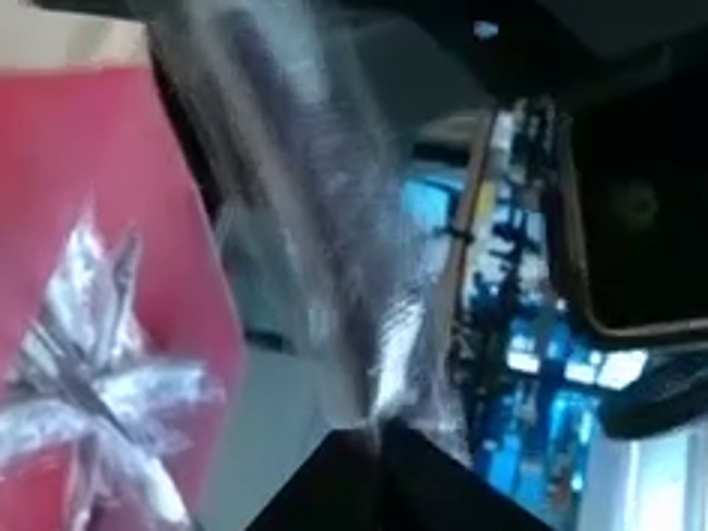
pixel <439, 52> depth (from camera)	5.5 in
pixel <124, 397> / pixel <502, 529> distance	15.1 in
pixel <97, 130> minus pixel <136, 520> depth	-6.5 in
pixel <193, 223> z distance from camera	19.3 in
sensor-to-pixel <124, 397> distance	17.4 in
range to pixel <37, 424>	15.9 in
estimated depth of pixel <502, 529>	3.1 in
